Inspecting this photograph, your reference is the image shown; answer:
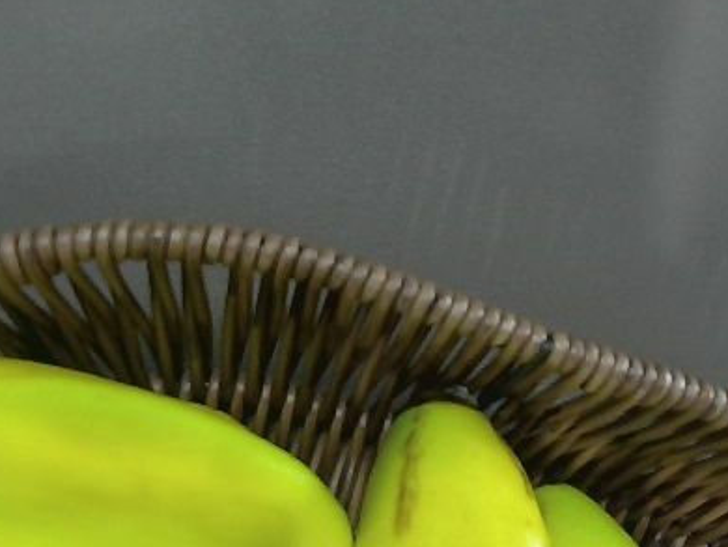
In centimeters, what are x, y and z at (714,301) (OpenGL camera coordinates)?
(8.4, -0.7, -20.6)

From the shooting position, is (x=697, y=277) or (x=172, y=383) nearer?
(x=172, y=383)

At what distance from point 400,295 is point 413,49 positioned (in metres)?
0.066

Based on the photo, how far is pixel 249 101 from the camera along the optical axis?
0.191m

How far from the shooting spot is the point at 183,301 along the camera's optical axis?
0.553 feet

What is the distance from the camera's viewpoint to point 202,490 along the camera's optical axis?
0.458 ft

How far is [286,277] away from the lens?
15.4 cm

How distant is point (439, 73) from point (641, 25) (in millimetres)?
48

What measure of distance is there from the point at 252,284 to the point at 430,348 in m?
0.036

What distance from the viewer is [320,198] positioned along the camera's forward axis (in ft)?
0.639

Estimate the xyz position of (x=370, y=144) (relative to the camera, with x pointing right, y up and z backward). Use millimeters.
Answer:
(1, 29, -194)

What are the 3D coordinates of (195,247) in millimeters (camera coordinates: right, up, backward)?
(-30, 5, -152)

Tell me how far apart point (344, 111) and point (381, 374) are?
60mm

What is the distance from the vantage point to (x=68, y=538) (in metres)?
0.131

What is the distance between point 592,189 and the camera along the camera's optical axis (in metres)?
0.200

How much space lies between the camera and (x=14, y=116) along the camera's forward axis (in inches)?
7.35

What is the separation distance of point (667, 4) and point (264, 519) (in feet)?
0.471

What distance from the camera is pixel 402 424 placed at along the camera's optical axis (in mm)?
167

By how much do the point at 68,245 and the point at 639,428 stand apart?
4.55 inches
